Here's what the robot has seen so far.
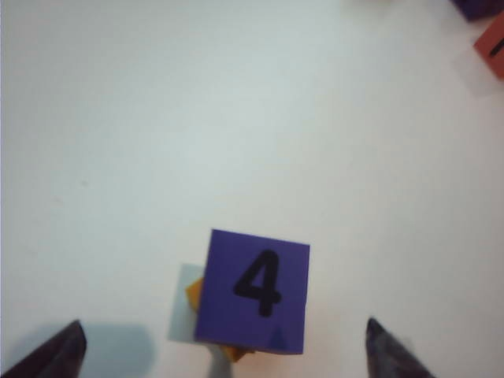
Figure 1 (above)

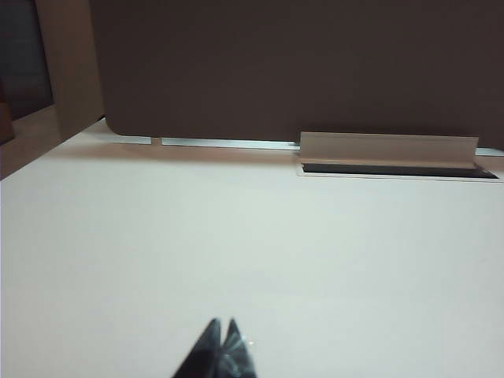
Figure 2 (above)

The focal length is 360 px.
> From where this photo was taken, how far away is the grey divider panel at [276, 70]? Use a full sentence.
The distance from the camera to the grey divider panel at [276, 70] is 71.8 centimetres.
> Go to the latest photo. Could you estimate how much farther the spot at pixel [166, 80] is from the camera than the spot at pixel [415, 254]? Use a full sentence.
The range offset of the spot at pixel [166, 80] beyond the spot at pixel [415, 254] is 29.0 centimetres.
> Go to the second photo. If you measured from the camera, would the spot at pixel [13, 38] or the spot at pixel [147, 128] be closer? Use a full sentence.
Checking the spot at pixel [13, 38] against the spot at pixel [147, 128], the one with less depth is the spot at pixel [147, 128].
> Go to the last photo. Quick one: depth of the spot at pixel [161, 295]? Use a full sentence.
In camera coordinates, the spot at pixel [161, 295] has a depth of 35.9 centimetres.
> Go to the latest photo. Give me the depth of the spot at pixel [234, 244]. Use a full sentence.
Measured from the camera, the spot at pixel [234, 244] is 44.7 centimetres away.
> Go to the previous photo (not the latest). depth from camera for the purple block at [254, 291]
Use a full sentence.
The estimated depth of the purple block at [254, 291] from the camera is 16.9 centimetres.
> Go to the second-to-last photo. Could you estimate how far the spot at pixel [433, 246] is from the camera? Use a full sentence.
The spot at pixel [433, 246] lies at roughly 30.4 centimetres from the camera.
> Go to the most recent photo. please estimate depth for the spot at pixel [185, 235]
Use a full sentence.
From the lens, the spot at pixel [185, 235] is about 46.1 centimetres away.
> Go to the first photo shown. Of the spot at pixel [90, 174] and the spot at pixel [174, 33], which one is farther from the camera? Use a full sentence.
Of the two, the spot at pixel [174, 33] and the spot at pixel [90, 174], the farther is the spot at pixel [174, 33].
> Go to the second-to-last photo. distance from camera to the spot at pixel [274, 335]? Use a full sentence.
The range from the camera to the spot at pixel [274, 335] is 16.3 centimetres.
